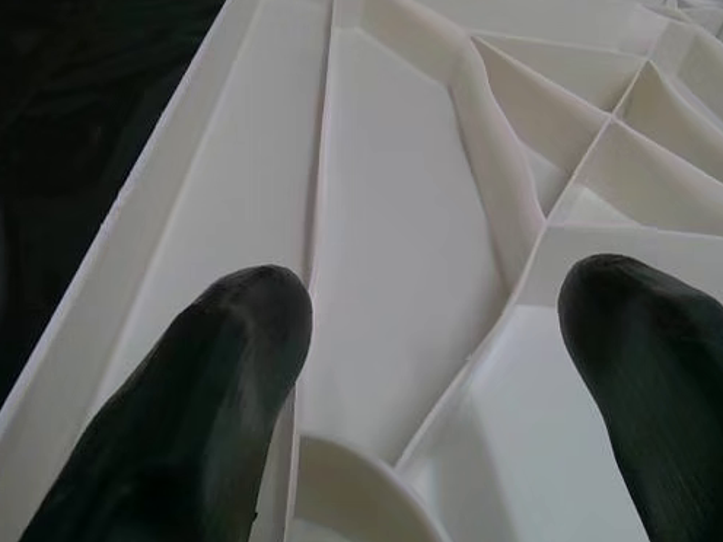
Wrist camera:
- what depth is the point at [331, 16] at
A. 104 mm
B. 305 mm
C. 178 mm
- B
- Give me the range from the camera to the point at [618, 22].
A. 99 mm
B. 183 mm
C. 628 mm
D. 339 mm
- D
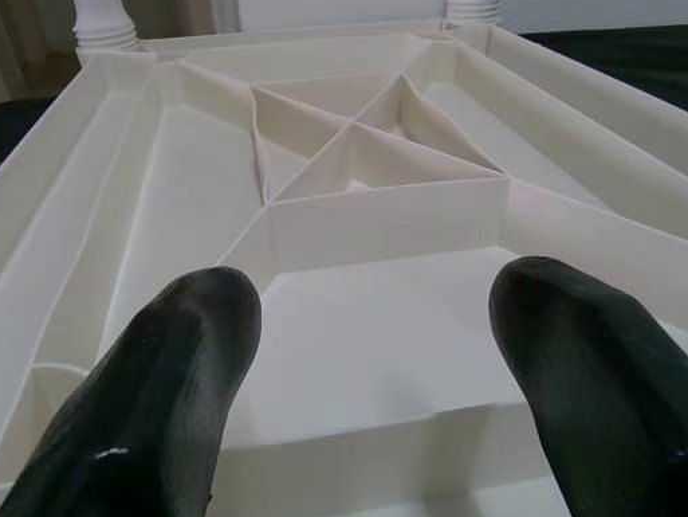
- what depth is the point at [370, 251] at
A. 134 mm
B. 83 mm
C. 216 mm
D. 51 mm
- C
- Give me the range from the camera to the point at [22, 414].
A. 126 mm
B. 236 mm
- A
